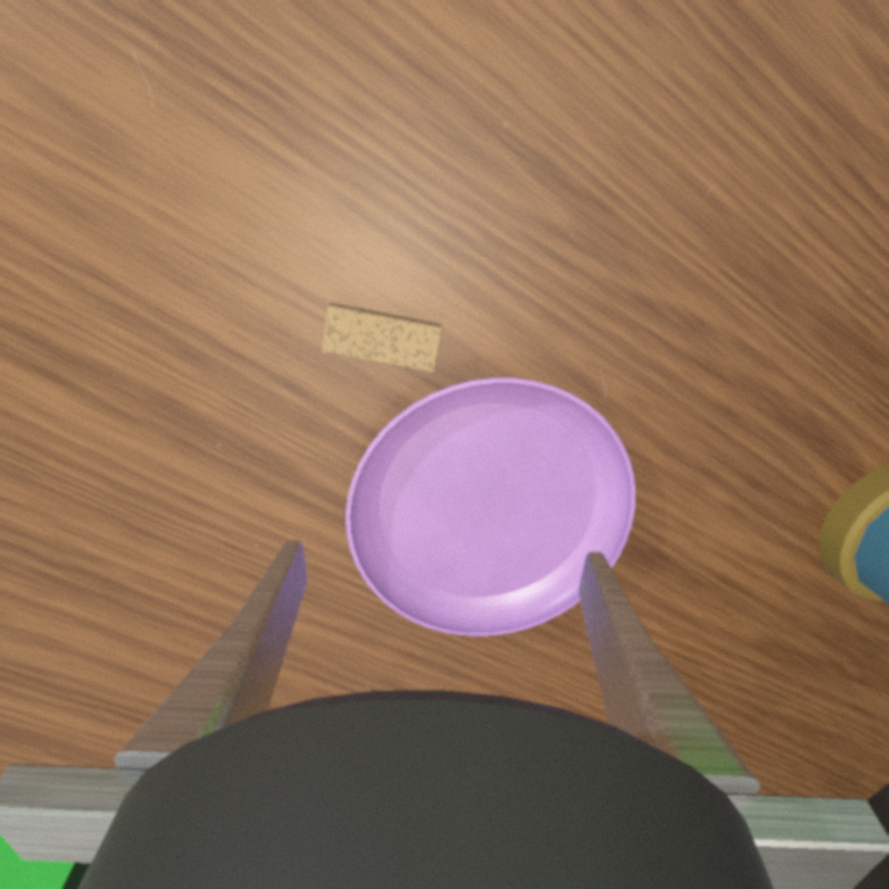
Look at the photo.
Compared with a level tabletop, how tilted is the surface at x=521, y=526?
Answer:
0°
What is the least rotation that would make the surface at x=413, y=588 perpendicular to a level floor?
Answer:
61°
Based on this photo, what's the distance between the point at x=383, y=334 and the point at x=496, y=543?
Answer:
13.6 cm
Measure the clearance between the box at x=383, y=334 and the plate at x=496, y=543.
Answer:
0.9 cm
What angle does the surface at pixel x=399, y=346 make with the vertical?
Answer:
90°
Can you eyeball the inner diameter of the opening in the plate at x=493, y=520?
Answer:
15.0 cm
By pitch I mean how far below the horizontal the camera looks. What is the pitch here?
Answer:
67°
